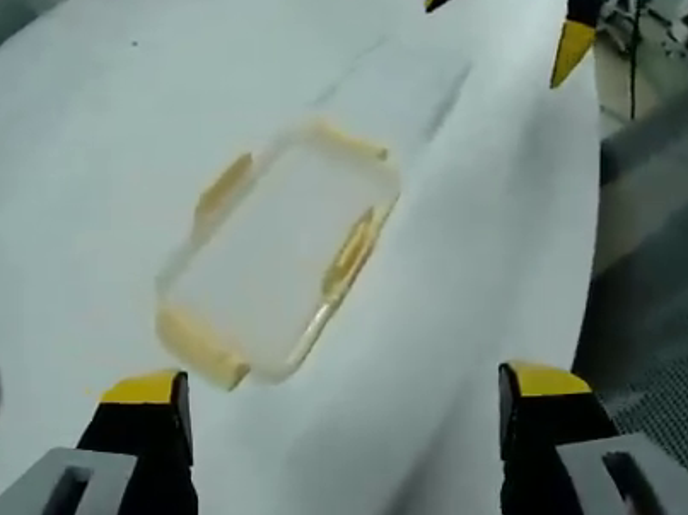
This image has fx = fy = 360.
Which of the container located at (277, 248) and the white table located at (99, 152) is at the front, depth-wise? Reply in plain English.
The container, by the look of it.
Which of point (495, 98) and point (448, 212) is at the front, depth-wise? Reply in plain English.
Point (448, 212), by the look of it.
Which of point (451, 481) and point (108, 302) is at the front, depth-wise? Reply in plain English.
Point (451, 481), by the look of it.
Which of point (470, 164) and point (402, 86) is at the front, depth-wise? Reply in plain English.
Point (470, 164), by the look of it.
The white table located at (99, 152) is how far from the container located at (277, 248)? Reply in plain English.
About 8.4 in, straight-line.
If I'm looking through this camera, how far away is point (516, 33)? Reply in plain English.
Approximately 16.3 in.
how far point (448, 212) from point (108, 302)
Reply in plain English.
That's roughly 9.9 in.
